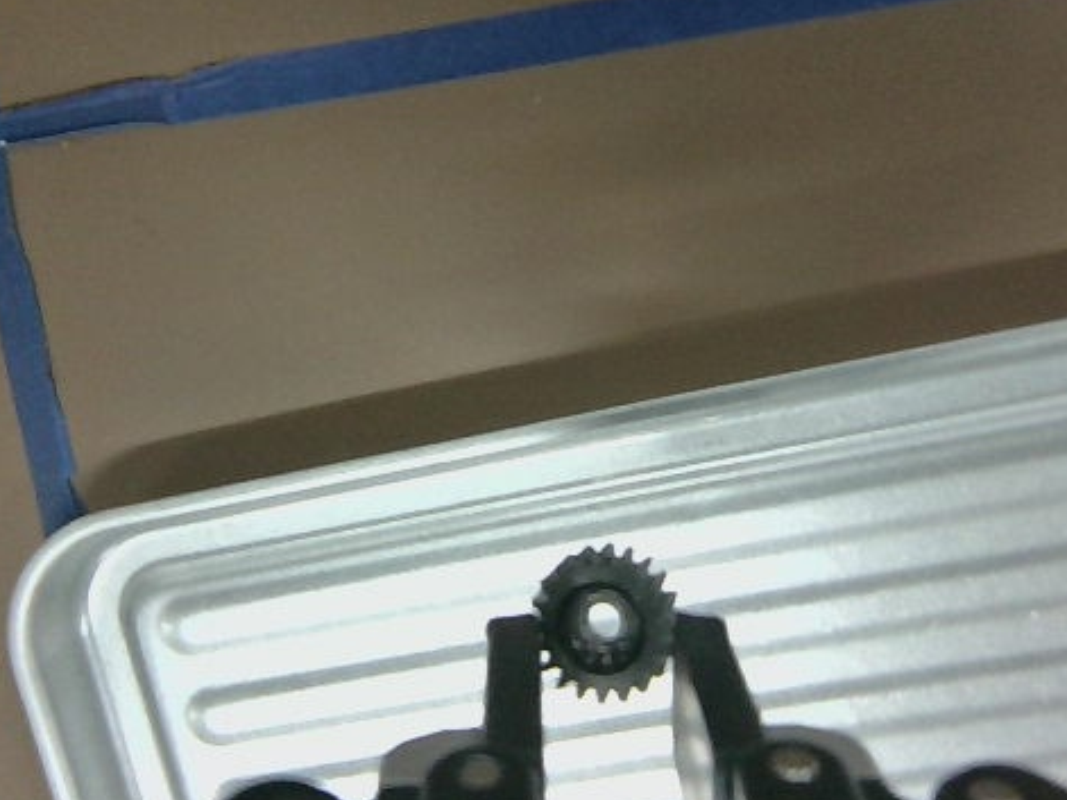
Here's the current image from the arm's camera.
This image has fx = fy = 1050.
The breadth of the gear is about 20 mm.
